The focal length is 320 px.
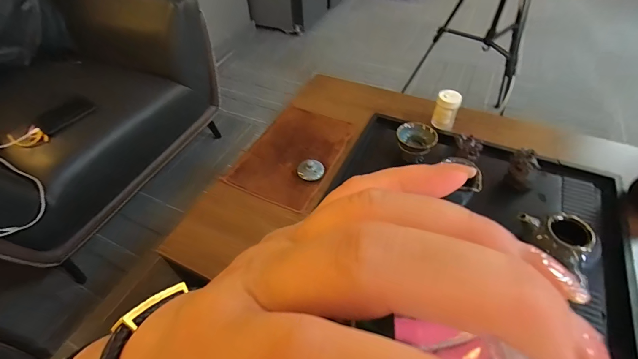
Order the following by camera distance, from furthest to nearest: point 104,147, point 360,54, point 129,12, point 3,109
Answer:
point 360,54, point 3,109, point 129,12, point 104,147

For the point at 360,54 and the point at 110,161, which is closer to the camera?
the point at 110,161

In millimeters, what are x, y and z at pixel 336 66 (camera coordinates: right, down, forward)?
(110, -726, 2069)

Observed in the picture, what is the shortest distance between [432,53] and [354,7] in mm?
1039

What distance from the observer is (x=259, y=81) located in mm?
1905

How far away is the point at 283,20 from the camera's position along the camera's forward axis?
2.375 m

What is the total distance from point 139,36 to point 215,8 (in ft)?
3.942

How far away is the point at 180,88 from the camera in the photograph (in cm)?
119.1

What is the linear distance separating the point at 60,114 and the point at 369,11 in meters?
2.144

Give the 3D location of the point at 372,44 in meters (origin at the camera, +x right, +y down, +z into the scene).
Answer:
(0.358, -0.899, 2.131)

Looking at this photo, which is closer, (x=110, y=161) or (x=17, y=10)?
(x=110, y=161)

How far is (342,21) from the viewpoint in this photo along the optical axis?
7.577 feet

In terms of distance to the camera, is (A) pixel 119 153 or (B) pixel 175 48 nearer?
(A) pixel 119 153

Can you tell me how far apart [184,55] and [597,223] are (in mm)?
1296

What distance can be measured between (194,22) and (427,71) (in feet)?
4.006

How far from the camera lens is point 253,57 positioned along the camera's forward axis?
6.561 feet

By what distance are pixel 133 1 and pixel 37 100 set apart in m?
0.635

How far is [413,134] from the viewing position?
632 millimetres

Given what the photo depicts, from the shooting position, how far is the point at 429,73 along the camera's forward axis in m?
1.785

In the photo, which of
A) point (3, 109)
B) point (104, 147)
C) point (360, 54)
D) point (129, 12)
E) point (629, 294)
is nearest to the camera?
point (629, 294)

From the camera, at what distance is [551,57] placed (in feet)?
7.070

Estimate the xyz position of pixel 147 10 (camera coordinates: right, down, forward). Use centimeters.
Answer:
(-59.3, -58.4, 110.8)

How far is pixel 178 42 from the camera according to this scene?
118.4 cm
